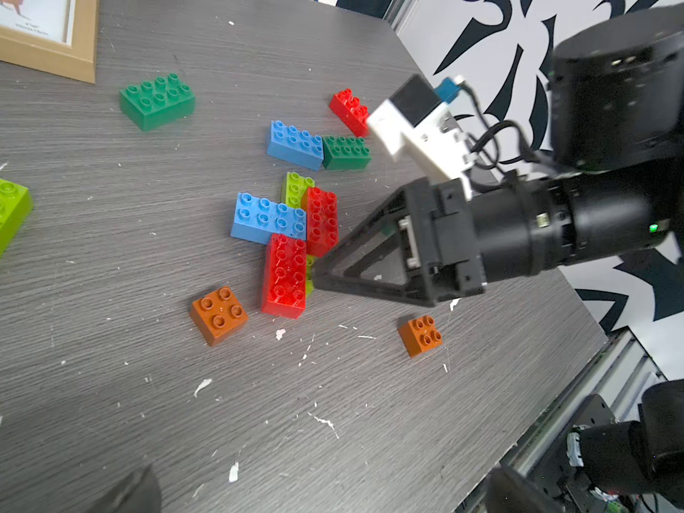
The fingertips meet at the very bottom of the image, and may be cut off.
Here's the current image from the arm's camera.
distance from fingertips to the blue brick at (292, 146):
35.7 centimeters.
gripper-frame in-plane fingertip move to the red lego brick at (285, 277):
Left: 2.5 centimeters, down: 2.8 centimeters.
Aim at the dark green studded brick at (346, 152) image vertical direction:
Up.
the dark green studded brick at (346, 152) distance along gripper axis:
38.7 centimeters.
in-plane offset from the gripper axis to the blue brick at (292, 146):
Left: 2.7 centimeters, up: 5.4 centimeters.
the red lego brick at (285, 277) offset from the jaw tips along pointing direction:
19.6 centimeters.
